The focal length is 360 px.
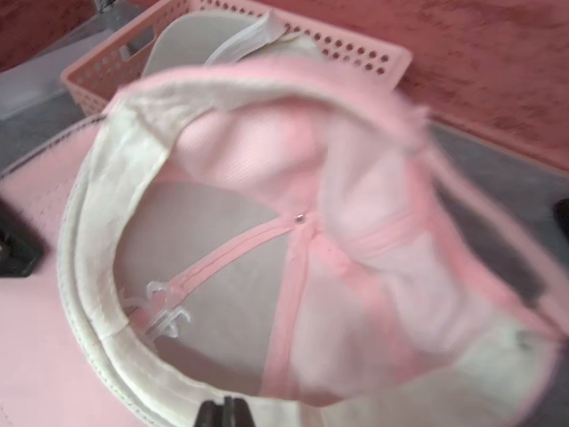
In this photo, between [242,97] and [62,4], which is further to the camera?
[62,4]

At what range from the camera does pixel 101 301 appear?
0.515 feet

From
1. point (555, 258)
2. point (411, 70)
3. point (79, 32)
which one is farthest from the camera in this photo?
point (79, 32)

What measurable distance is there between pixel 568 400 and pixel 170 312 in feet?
1.094

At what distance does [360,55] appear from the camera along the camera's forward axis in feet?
1.537

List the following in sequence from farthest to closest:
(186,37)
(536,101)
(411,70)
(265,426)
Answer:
(411,70), (536,101), (186,37), (265,426)

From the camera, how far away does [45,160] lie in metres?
0.125

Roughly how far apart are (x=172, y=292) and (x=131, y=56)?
403 mm

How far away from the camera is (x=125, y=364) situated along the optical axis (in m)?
0.162

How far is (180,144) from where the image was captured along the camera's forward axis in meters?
0.152

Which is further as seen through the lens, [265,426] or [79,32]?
[79,32]

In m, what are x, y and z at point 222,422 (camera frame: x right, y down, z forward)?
(-0.015, 0.046, 0.083)

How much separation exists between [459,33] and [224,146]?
1.308ft

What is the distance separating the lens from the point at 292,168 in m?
0.176

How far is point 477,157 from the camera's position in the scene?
0.474 metres

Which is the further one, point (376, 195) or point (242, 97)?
point (376, 195)

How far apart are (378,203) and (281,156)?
0.048 meters

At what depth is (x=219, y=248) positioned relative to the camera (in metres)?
0.197

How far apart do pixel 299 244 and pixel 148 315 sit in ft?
0.302

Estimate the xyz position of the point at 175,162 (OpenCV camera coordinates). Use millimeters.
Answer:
(-51, -22, 160)

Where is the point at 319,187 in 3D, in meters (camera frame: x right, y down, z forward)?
(0.016, -0.012, 0.188)

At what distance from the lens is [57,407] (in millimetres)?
152

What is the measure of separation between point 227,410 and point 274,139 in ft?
0.354
